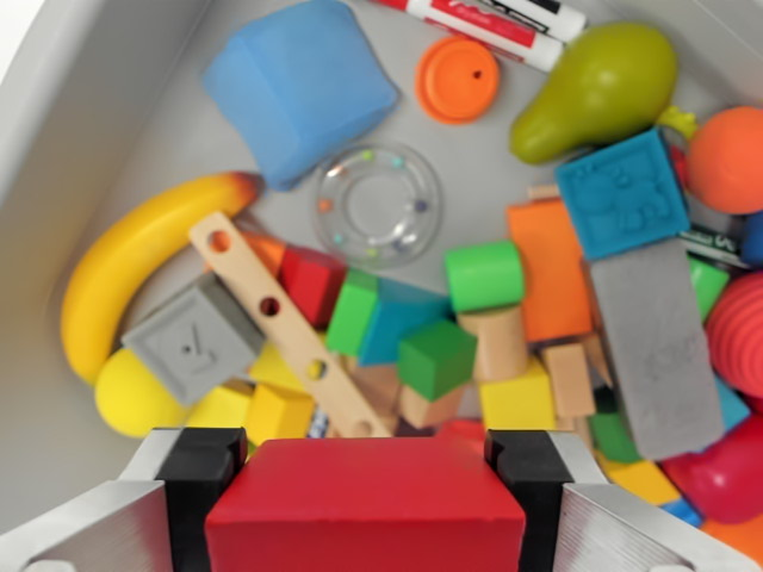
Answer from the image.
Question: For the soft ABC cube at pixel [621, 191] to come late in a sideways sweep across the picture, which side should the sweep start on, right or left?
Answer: left

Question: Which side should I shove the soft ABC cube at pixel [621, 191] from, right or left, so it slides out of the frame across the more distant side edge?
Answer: right

